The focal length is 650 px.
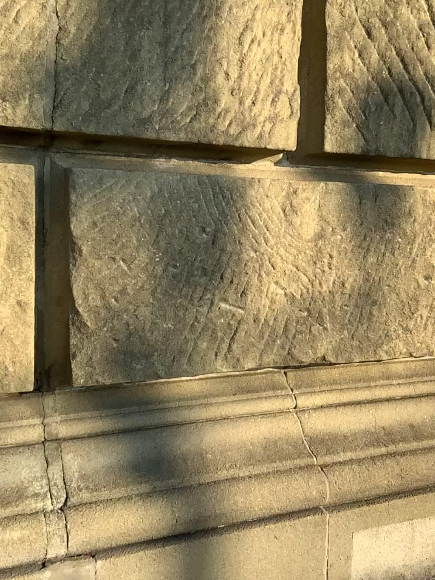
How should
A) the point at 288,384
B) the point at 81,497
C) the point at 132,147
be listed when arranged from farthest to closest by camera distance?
the point at 288,384 > the point at 132,147 > the point at 81,497

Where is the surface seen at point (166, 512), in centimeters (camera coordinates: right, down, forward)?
(-10, 44, 133)

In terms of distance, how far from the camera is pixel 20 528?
121cm

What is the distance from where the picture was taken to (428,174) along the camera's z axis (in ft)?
5.63

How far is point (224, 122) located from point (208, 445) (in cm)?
71

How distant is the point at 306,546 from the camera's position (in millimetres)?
1490

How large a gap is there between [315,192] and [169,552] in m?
0.85

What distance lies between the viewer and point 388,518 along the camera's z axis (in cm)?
159

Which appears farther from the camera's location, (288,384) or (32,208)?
(288,384)

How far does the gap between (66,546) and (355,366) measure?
853 millimetres

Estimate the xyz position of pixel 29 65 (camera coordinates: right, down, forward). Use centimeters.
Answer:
(-36, -43, 121)

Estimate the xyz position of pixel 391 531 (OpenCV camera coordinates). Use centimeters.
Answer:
(42, 58, 160)

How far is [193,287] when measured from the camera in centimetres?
141

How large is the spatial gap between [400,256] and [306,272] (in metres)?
0.29

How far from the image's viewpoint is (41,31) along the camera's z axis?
1210mm

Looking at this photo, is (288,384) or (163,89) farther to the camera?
(288,384)

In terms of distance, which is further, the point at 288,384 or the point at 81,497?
the point at 288,384

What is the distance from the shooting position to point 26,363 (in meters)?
1.33

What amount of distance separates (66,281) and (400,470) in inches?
36.4

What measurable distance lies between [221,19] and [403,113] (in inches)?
20.9

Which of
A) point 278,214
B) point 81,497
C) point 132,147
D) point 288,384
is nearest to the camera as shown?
point 81,497

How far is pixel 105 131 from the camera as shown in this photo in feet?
4.22

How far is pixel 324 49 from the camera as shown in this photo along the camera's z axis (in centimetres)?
150
